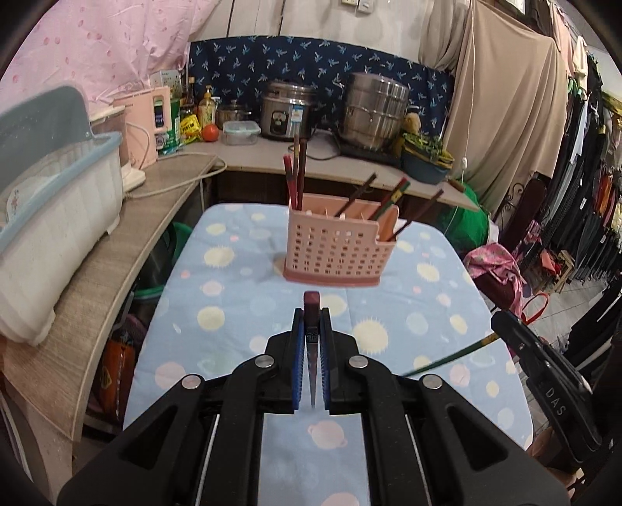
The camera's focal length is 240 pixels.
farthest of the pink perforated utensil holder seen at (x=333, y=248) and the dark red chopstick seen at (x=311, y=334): The pink perforated utensil holder
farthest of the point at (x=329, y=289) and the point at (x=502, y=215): The point at (x=502, y=215)
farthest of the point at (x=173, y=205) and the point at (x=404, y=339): The point at (x=173, y=205)
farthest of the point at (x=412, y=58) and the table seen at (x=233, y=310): The point at (x=412, y=58)
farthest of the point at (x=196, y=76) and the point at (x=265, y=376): The point at (x=196, y=76)
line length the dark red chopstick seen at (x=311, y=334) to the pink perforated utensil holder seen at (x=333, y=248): 28.0 centimetres
